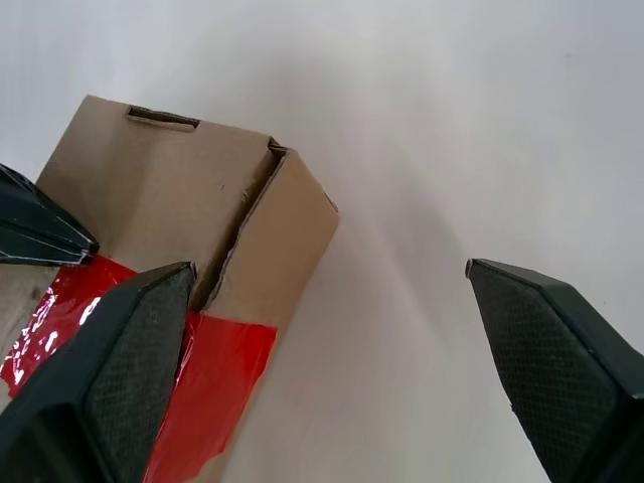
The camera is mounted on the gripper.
<question>Guess how far the spot at pixel x=352, y=149 is from the lens. Use a full sentence.</question>
<answer>In this image, the depth of the spot at pixel x=352, y=149 is roughly 6 inches.</answer>
<question>Along the viewing direction, how far away is the spot at pixel x=244, y=132? Use a full sentence.</question>
<answer>The camera is separated from the spot at pixel x=244, y=132 by 5 inches.</answer>
<question>The spot at pixel x=628, y=354 vs the spot at pixel x=210, y=194, which is nearer the lens? Use a full sentence.</question>
<answer>Looking at the spot at pixel x=628, y=354 and the spot at pixel x=210, y=194, what sits nearer the lens is the spot at pixel x=628, y=354.</answer>
<question>What depth would a depth sensor at the camera report for the spot at pixel x=439, y=110? Use a full sentence.</question>
<answer>Judging by eye, the spot at pixel x=439, y=110 is 6 inches from the camera.</answer>
<question>Guess how far the spot at pixel x=314, y=272 is from the lens. Use a full sentence.</question>
<answer>The distance from the camera to the spot at pixel x=314, y=272 is 6 inches.</answer>
<question>Estimate the distance between the camera and the spot at pixel x=270, y=342. Use a full sentence.</question>
<answer>Along the camera's viewing axis, the spot at pixel x=270, y=342 is 5 inches out.</answer>
<question>Could you tell me how far apart the spot at pixel x=628, y=354 and the spot at pixel x=210, y=194 really are? Use a full sentence.</question>
<answer>The spot at pixel x=628, y=354 and the spot at pixel x=210, y=194 are 4 inches apart.</answer>
